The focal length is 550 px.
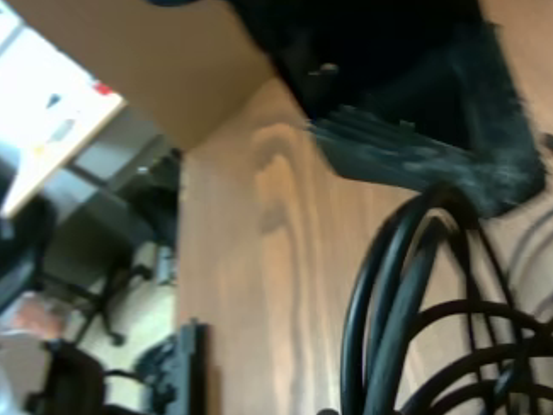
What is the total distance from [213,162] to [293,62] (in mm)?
667

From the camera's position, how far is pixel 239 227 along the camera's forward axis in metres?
0.666

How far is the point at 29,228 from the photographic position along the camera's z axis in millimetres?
2595

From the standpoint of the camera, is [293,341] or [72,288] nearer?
[293,341]

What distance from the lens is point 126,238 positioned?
2932 millimetres

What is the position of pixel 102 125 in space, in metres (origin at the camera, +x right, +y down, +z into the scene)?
(-0.594, -0.286, 2.067)

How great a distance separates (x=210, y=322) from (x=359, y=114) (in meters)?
0.455

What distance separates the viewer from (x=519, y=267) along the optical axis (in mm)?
349

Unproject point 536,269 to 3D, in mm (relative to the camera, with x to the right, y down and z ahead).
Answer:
(170, 40, 338)

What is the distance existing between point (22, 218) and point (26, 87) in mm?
580

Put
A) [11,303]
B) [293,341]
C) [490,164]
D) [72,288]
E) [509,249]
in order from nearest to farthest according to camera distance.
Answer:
[490,164] < [509,249] < [293,341] < [11,303] < [72,288]

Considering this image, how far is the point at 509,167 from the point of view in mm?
127

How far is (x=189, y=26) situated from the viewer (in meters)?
0.809

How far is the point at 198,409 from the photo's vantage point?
0.519 metres

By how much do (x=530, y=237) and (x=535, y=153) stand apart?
26.0cm

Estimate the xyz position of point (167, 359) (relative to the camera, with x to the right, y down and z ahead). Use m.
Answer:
(-0.106, 0.152, 0.564)

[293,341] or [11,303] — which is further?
[11,303]

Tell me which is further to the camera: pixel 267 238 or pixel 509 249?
pixel 267 238

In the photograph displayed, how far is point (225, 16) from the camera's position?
0.802 meters

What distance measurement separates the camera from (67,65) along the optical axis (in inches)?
102.69

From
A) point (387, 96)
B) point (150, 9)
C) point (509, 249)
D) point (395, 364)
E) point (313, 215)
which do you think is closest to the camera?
point (395, 364)

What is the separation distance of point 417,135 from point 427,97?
0.045 ft

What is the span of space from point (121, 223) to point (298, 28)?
9.277ft
